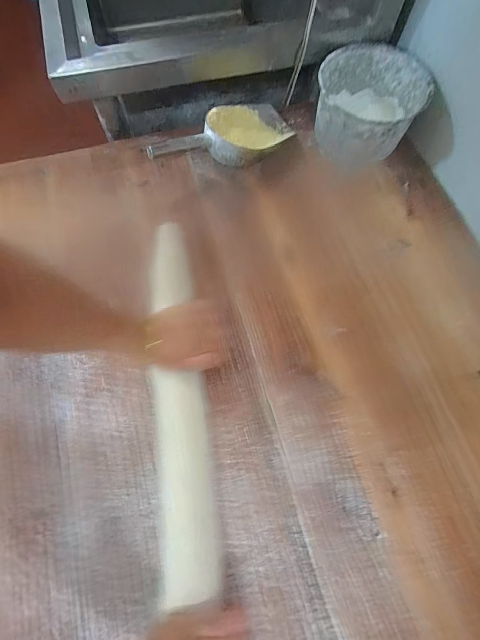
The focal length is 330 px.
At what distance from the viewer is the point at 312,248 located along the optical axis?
21.57 inches

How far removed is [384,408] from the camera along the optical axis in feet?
1.554

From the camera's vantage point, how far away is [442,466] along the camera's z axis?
1.468 ft

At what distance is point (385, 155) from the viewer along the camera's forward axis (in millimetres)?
607

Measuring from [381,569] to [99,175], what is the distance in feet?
2.464

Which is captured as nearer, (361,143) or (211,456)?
(211,456)

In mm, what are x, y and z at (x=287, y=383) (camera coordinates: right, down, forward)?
(70, 93, 481)

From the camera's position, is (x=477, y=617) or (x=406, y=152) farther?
(x=406, y=152)

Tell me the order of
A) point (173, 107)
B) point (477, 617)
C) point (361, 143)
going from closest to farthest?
point (477, 617), point (361, 143), point (173, 107)

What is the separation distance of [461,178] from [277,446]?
1.921 feet

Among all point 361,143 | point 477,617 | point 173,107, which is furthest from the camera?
point 173,107

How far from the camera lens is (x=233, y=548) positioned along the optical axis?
0.409 meters

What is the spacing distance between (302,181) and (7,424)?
609 millimetres

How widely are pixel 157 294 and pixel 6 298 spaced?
0.262m

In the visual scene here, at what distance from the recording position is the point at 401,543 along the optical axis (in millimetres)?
413

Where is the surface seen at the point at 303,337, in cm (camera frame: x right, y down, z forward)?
(9.8, 2.6, 50.7)

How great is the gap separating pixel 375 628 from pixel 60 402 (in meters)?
0.487

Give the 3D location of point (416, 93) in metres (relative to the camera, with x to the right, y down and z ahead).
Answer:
(0.315, -0.403, 0.586)

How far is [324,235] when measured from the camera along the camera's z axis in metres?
0.557

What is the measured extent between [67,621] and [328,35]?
0.936 m

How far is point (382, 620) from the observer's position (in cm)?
38.7

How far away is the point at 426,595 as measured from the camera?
0.394m

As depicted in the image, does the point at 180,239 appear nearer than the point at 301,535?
No
